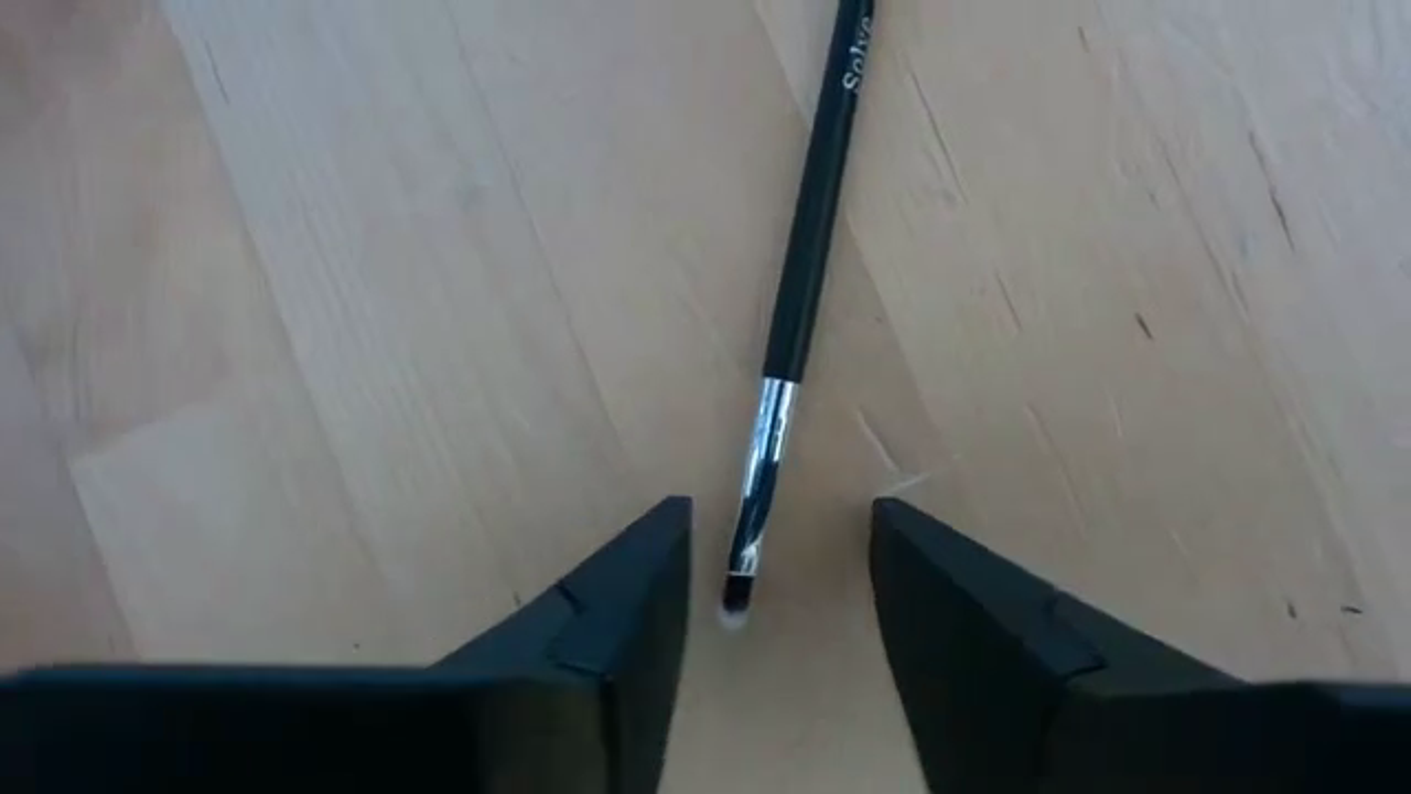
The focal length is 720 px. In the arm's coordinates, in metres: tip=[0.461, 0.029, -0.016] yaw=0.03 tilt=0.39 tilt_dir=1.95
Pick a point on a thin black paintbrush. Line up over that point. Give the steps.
Thin black paintbrush: at (816, 210)
Going straight down, the gripper lands at: (778, 528)
Gap right in the picture ≈ 0.006 m
Gap up in the picture ≈ 0.044 m
Picture right, in the arm's axes = (cos(yaw), sin(yaw)) = (cos(0.03), sin(0.03)) = (1.000, 0.030)
Picture up, in the arm's axes = (-sin(yaw), cos(yaw)) = (-0.030, 1.000)
Move = gap right × picture right + gap up × picture up = 0.006 × (1.000, 0.030) + 0.044 × (-0.030, 1.000) = (0.005, 0.044) m
Target = tip + move = (0.461, 0.029) + (0.005, 0.044) = (0.466, 0.073) m
Length of the move = √(0.005² + 0.044²) = 0.044 m
Lined up before moving (within 0.02 m)? 0.044 ≥ 0.02, so no
